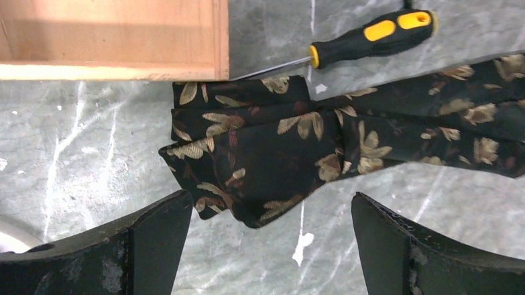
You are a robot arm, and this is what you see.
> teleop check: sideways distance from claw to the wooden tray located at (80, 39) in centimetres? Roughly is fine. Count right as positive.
-11
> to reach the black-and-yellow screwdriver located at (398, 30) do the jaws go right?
Yes.
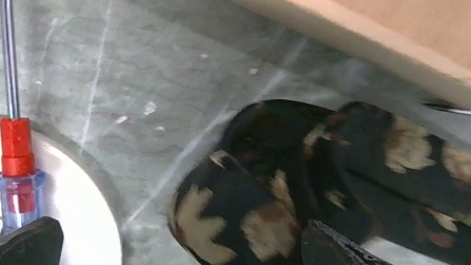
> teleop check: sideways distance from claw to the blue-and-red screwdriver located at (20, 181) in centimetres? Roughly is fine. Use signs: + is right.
-6
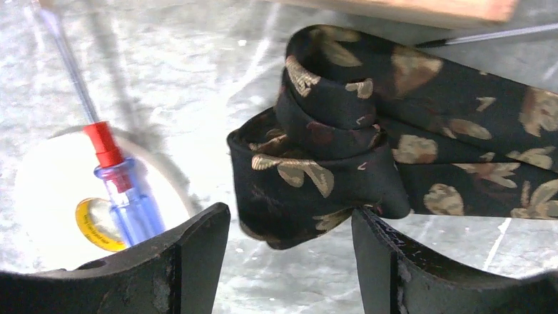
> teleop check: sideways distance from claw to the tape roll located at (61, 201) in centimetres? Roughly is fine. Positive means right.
-15
